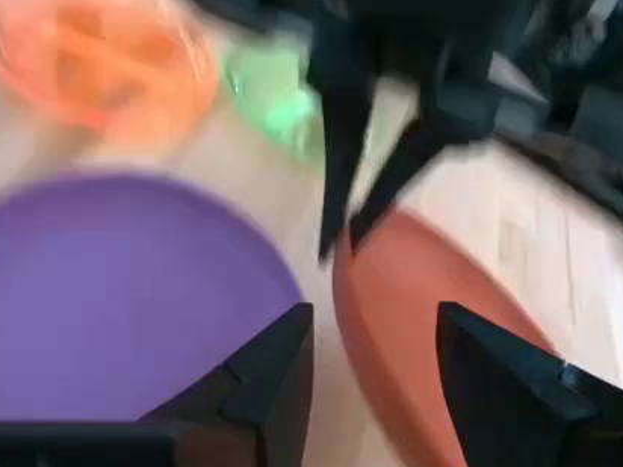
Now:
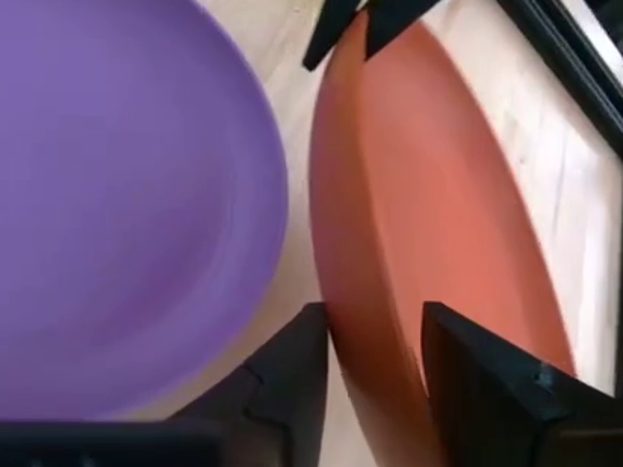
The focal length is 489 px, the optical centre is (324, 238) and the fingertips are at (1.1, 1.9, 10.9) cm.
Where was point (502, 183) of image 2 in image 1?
[493, 293]
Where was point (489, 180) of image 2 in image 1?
[480, 294]
